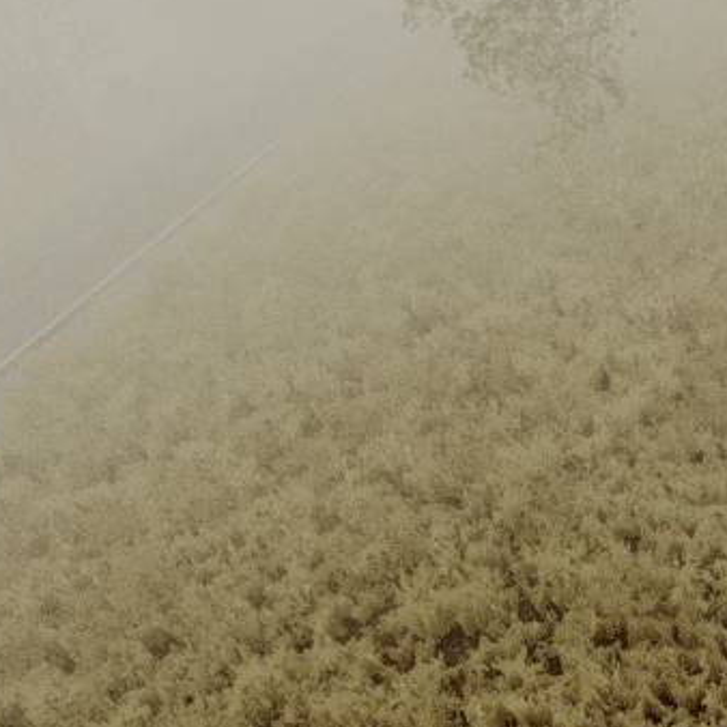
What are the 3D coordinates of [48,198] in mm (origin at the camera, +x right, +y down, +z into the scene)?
(-10970, -5517, 26408)

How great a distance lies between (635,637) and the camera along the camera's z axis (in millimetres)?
5250

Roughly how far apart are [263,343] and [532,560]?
648cm

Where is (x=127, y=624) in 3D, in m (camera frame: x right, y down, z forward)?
(-2.42, 2.72, 6.99)

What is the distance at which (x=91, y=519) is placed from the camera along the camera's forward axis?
27.5ft

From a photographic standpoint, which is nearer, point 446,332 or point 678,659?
point 678,659

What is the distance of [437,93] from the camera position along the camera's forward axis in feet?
65.8

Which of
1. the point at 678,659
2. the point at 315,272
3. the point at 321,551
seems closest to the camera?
the point at 678,659

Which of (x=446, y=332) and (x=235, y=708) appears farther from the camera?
(x=446, y=332)

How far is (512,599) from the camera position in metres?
5.82

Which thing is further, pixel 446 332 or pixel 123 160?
pixel 123 160

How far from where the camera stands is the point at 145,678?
21.5ft

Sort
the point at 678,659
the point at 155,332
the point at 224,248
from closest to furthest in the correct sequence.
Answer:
1. the point at 678,659
2. the point at 155,332
3. the point at 224,248

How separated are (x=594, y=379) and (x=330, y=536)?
3.62 m

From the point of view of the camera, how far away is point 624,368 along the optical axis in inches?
314

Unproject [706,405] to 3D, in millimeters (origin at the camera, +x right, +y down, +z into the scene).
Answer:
(3504, 444, 6770)

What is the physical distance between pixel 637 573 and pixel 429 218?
971cm

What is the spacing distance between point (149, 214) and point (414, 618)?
1616 cm

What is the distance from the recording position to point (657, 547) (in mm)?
5476

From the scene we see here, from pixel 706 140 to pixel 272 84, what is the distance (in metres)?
20.3

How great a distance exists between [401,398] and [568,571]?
3.61m

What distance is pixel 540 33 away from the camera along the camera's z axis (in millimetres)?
11024
